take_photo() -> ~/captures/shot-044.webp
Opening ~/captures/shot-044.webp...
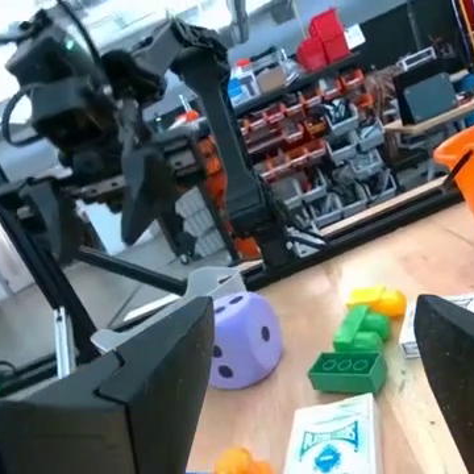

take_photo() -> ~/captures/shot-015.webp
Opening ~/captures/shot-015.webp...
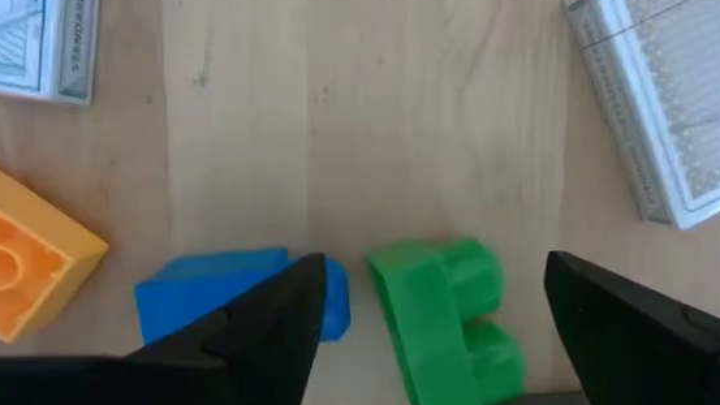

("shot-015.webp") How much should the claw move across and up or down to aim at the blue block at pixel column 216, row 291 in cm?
Left 6.0 cm and down 1.0 cm

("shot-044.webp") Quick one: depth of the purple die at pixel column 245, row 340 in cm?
43.6 cm

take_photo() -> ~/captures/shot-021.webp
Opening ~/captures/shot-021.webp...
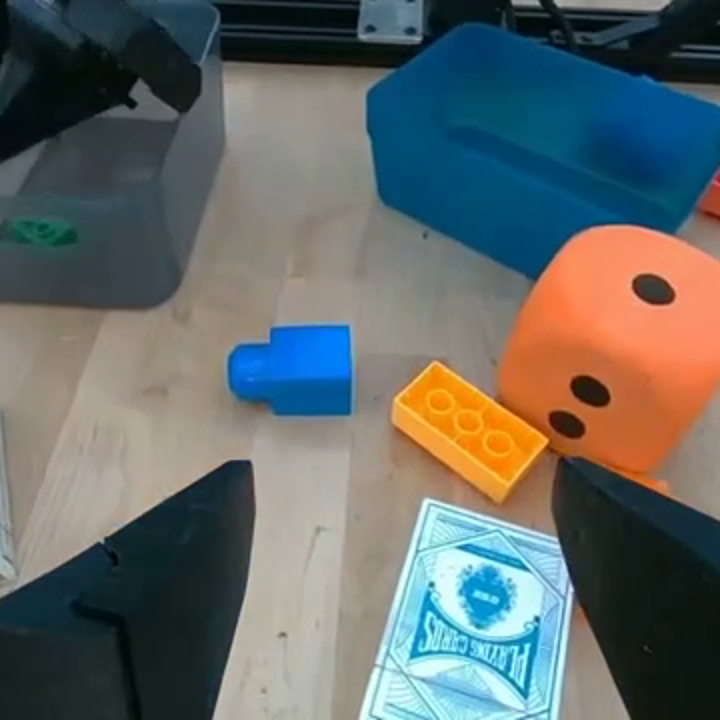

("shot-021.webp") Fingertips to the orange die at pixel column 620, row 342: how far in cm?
16.9 cm

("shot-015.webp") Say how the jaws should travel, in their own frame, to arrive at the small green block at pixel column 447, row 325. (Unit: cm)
Right 0.5 cm, down 2.4 cm and forward 0.9 cm

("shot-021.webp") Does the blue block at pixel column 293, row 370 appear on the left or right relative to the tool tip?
Left

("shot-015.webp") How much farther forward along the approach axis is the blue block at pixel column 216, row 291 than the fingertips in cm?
0.5 cm

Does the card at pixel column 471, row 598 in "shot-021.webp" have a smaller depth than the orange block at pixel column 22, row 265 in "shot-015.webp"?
No

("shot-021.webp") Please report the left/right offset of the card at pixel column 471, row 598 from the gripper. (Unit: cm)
Right 4.0 cm

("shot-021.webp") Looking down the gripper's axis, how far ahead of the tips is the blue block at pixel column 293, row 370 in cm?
18.2 cm

